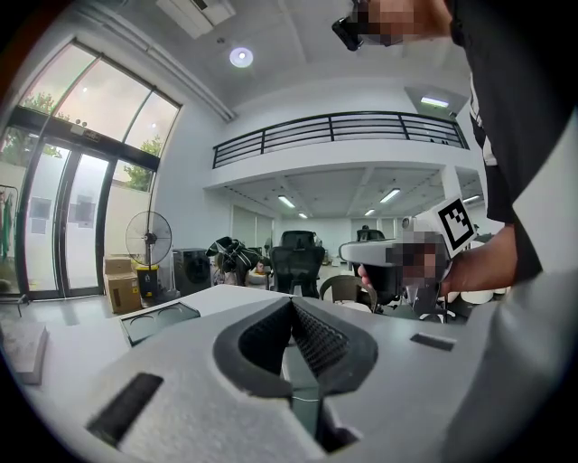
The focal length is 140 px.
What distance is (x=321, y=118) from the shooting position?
8.409 feet

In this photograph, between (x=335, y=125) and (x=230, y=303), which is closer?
(x=230, y=303)

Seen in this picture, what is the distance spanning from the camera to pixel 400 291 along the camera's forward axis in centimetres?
17.0

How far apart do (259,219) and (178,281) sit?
445.8cm

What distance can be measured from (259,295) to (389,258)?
0.780m

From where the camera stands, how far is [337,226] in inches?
238.07

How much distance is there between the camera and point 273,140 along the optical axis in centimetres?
292.0

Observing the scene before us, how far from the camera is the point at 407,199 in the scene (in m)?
4.146

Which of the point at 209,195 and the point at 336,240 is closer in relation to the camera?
the point at 209,195

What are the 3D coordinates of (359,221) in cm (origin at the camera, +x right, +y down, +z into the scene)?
(321.2, -41.0, 579.4)

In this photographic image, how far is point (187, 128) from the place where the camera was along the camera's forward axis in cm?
254.6

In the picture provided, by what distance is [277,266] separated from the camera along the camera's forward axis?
1.276 m

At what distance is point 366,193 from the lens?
421.8 centimetres

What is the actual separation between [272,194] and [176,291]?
394.4 centimetres

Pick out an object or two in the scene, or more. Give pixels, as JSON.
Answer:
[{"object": "box", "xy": [158, 319]}]

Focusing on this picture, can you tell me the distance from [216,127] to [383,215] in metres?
7.461

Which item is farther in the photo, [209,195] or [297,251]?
[209,195]

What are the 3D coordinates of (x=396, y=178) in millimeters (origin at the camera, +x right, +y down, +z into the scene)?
(2821, -1364, 2937)
